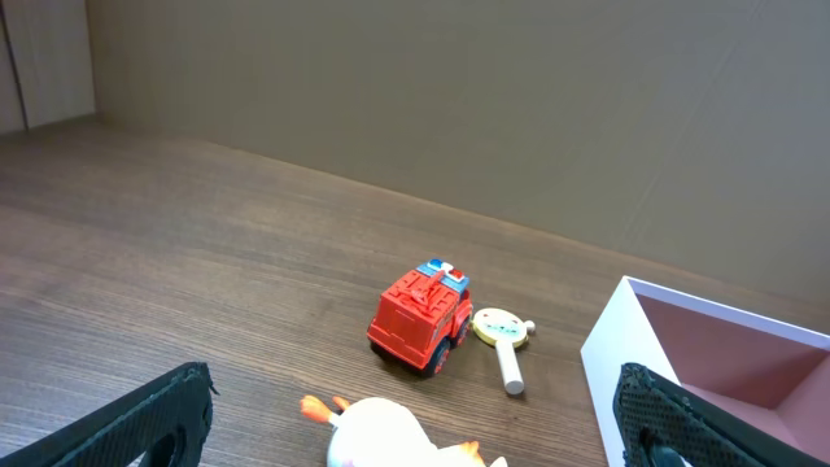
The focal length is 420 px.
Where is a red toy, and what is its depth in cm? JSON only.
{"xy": [419, 324], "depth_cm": 29.7}
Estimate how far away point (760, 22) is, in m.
0.471
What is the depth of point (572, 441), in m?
0.310
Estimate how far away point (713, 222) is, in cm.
58.7
